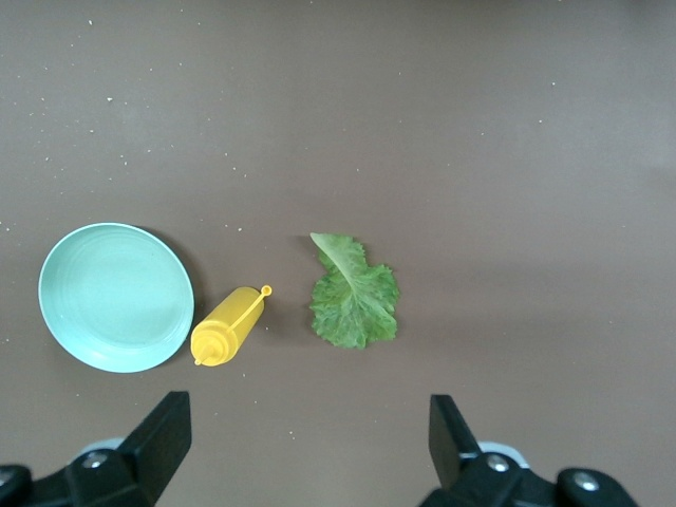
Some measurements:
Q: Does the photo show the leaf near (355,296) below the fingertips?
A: Nope.
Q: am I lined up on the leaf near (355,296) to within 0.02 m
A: nope
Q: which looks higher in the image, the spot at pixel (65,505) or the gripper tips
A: In the image, the gripper tips appear higher than the spot at pixel (65,505).
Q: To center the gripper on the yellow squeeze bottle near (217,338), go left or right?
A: My answer: left.
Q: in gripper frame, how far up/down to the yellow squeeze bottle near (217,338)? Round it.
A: You'd move 0.05 m down.
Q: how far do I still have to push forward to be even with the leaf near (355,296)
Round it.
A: The leaf near (355,296): 0.36 m.
